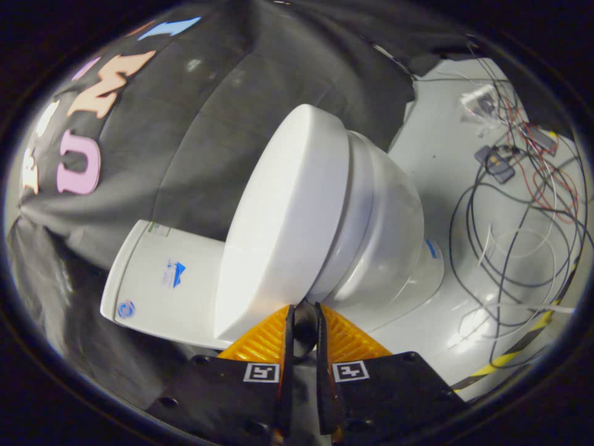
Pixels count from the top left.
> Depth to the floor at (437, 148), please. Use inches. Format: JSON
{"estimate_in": 20.8}
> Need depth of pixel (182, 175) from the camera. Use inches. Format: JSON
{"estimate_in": 25.4}
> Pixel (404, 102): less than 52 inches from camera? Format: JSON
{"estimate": true}
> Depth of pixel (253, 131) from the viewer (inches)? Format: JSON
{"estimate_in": 25.4}
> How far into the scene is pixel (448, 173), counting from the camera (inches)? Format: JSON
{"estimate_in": 18.6}
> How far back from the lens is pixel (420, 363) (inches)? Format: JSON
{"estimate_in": 2.2}
